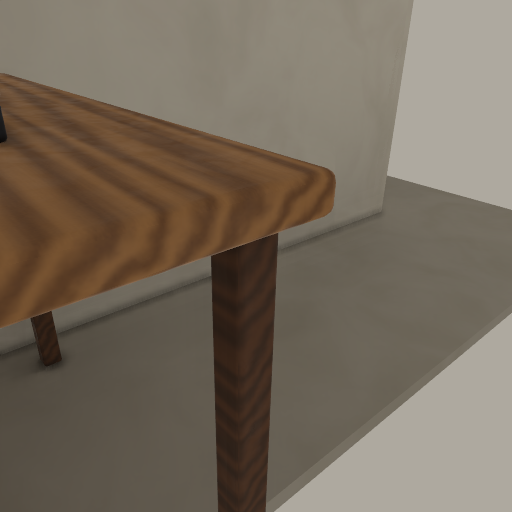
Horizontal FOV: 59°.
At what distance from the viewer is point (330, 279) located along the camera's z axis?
5.902 ft

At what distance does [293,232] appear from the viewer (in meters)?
2.049

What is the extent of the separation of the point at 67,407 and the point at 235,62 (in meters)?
1.177

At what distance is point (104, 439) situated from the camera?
108.6cm

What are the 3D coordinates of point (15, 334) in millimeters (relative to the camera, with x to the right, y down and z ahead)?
(-719, 235, 1361)

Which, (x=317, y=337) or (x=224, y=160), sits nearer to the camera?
(x=224, y=160)

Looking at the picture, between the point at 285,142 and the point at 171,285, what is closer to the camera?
the point at 171,285

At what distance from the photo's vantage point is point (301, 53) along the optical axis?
170.7 cm

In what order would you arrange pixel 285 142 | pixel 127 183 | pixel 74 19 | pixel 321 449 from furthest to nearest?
pixel 285 142 → pixel 74 19 → pixel 321 449 → pixel 127 183

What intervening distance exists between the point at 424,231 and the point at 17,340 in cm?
182.1

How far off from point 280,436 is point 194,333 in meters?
0.483

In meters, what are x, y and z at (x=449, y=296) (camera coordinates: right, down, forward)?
(0.724, 0.152, 1.702)

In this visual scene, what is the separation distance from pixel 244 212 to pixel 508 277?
1.833 m

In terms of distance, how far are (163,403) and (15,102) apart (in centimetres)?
81.3

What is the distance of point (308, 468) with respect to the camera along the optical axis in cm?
102.6

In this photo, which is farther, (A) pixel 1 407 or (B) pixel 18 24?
(A) pixel 1 407

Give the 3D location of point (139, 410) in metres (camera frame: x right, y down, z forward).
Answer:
(-0.300, 0.397, 1.170)

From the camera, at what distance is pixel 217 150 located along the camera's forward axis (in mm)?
438

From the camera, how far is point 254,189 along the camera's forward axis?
1.114 feet

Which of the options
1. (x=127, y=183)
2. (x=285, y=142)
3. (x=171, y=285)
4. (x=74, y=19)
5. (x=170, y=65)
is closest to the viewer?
(x=127, y=183)

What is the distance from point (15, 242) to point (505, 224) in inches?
100.06

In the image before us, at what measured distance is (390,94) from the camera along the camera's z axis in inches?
85.03

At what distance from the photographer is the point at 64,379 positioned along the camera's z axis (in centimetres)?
126.6
